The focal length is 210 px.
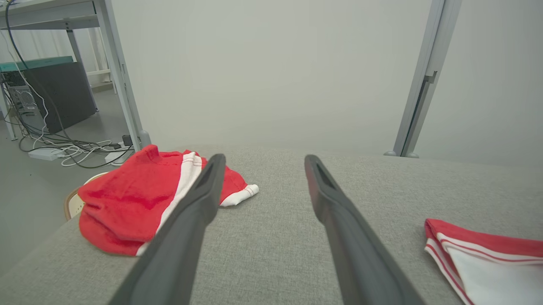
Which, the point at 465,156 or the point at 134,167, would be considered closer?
the point at 134,167

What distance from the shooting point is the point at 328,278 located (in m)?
0.194

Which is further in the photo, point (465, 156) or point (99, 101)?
point (99, 101)

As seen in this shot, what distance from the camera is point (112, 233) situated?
21.7cm

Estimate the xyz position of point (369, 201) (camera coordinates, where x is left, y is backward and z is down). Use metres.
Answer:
(-0.133, -0.285, 0.076)

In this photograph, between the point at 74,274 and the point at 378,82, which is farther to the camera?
the point at 378,82

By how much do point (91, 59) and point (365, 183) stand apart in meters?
3.415

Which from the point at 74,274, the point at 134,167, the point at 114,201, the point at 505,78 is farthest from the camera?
the point at 505,78

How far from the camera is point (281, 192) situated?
30.8cm

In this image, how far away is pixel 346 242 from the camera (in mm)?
63

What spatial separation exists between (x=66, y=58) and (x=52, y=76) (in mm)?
182

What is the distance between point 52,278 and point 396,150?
2.728ft

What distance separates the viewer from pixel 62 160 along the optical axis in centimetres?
116.3

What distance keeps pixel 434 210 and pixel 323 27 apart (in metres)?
0.535

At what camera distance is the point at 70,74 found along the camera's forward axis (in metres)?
1.492

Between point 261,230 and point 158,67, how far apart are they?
74.6 centimetres

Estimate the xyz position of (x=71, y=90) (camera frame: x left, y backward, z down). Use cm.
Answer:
(154.7, -151.1, -43.4)

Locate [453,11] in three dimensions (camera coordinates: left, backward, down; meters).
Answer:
(-0.465, -0.510, -0.352)

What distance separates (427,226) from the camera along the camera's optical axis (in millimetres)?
224

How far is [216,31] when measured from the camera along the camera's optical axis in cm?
64.7

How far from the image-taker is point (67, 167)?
3.625 feet

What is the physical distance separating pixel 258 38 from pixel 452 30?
530 millimetres

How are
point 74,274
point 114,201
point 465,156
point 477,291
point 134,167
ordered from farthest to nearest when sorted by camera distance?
1. point 465,156
2. point 134,167
3. point 114,201
4. point 74,274
5. point 477,291
